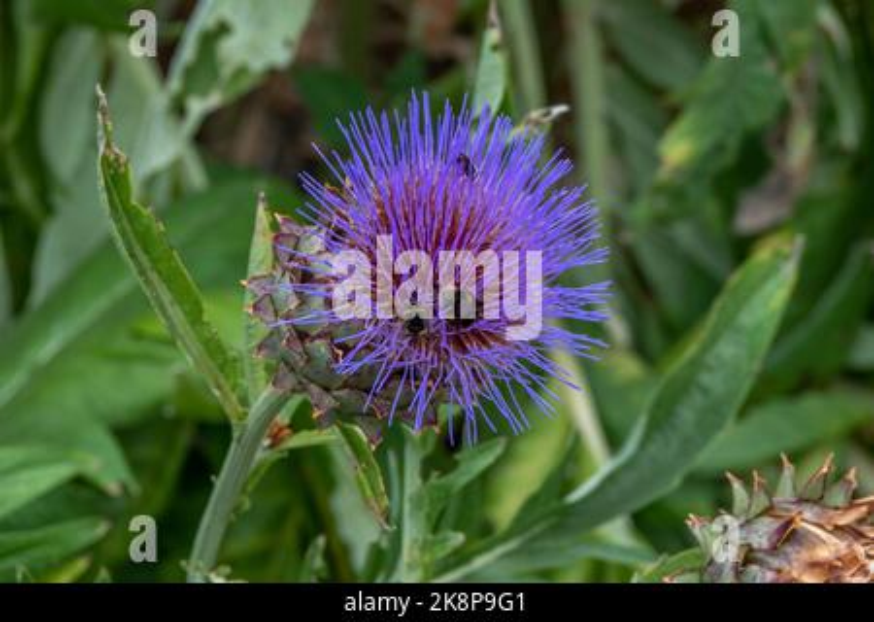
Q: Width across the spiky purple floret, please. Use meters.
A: ~0.089 metres.
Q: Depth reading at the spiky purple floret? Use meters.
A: ~0.588 metres.
